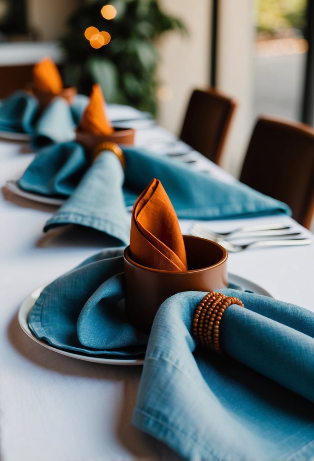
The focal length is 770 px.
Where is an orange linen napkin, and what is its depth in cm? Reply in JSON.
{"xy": [156, 231], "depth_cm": 73.7}
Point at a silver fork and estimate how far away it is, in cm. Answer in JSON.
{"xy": [244, 230], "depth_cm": 98.0}
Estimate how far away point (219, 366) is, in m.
0.664
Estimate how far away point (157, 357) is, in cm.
60.7
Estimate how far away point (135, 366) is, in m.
0.686
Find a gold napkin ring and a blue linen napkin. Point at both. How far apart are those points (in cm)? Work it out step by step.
Gold napkin ring: at (211, 319), depth ~ 66.1 cm
Blue linen napkin: at (172, 177), depth ~ 108.6 cm
Gap in the image plane ~ 15.2 cm
Depth gap = 108.6 - 66.1 = 42.5 cm
Total distance = sqrt(gap in the image plane**2 + depth gap**2) = sqrt(15.2**2 + 42.5**2) = 45.1 cm
